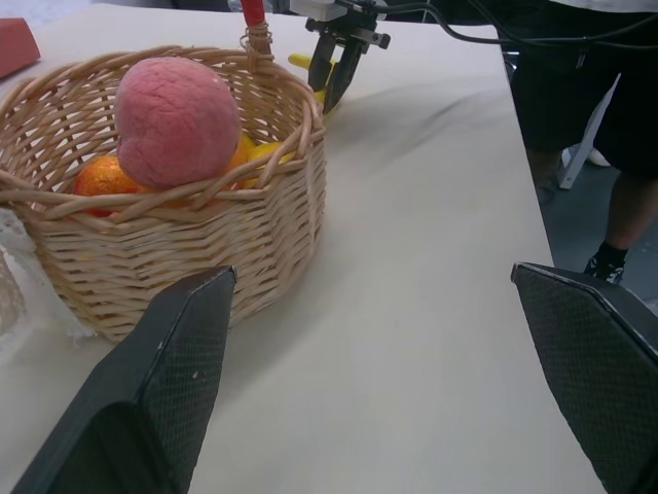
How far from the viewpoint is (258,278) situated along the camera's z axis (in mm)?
214

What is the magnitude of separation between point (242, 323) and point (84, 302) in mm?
85

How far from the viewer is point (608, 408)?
0.226 ft

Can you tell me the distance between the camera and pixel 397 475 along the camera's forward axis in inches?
7.36

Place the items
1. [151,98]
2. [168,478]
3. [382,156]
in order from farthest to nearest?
1. [382,156]
2. [151,98]
3. [168,478]

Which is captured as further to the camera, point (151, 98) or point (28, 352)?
point (28, 352)

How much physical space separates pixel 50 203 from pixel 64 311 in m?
0.08

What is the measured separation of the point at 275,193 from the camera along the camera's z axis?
0.640 feet

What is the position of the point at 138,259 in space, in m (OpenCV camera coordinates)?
(-0.086, 0.005, 0.182)

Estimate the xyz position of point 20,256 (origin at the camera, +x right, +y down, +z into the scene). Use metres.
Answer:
(-0.139, 0.004, 0.180)

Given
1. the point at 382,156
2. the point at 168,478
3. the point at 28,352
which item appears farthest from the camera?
the point at 382,156

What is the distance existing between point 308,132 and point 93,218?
0.353ft

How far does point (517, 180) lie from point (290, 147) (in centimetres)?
25.8

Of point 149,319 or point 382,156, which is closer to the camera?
point 149,319

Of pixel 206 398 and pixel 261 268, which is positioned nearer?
pixel 206 398

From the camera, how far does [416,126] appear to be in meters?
0.43

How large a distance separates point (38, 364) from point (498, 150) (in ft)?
1.35

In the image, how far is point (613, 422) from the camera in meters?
0.07

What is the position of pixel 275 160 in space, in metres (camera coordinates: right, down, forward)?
(-0.025, -0.041, 0.190)

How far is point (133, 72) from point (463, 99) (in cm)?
40.5

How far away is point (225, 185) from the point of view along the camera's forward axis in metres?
0.18

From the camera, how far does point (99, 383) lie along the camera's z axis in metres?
0.06

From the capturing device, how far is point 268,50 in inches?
10.72
